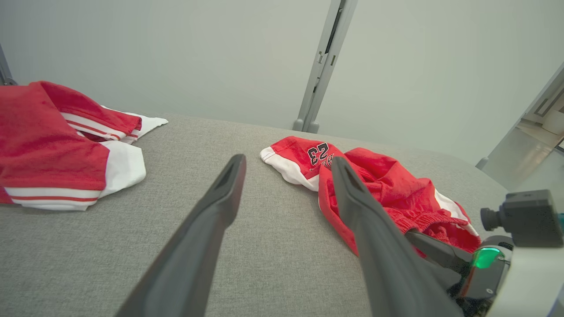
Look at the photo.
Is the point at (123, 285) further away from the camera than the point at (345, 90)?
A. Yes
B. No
B

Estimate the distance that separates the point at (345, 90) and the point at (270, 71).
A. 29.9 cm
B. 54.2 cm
A

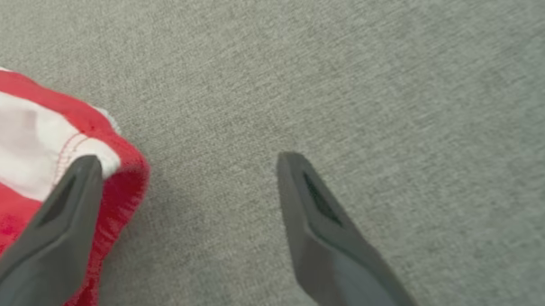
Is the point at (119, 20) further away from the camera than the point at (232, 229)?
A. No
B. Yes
B

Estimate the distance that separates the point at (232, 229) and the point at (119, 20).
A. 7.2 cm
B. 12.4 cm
B

